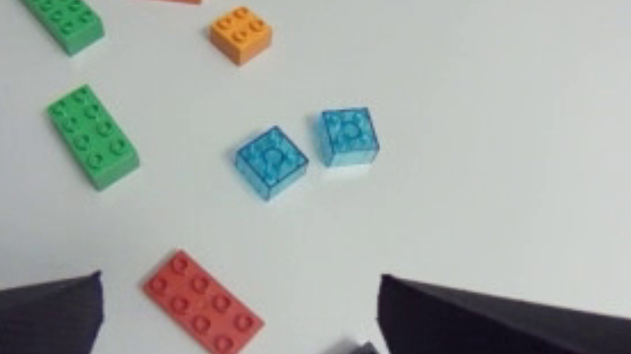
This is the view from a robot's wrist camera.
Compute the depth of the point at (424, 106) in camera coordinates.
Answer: Roughly 37.0 centimetres
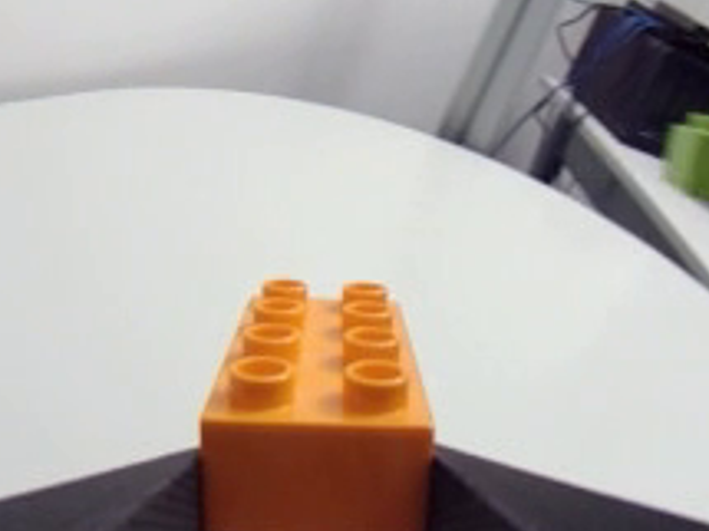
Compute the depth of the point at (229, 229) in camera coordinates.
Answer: Roughly 57.6 centimetres
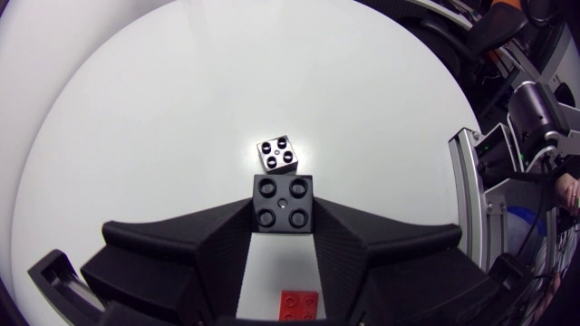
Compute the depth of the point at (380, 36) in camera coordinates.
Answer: Roughly 34.8 centimetres
